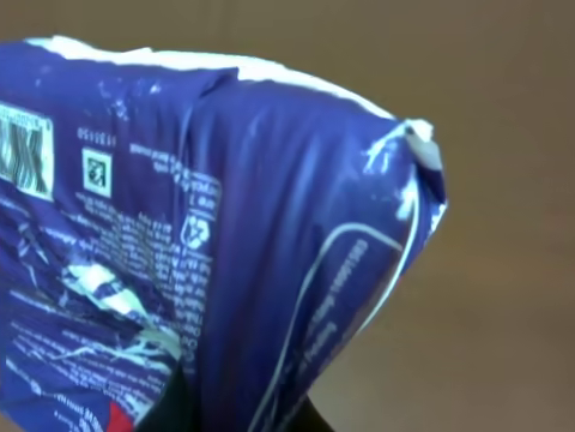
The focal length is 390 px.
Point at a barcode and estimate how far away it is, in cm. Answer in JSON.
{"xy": [18, 131], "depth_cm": 9.6}
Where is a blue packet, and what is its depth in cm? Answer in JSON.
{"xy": [162, 274], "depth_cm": 8.7}
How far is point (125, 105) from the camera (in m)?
0.082
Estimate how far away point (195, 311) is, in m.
0.081
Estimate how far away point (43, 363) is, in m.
0.118
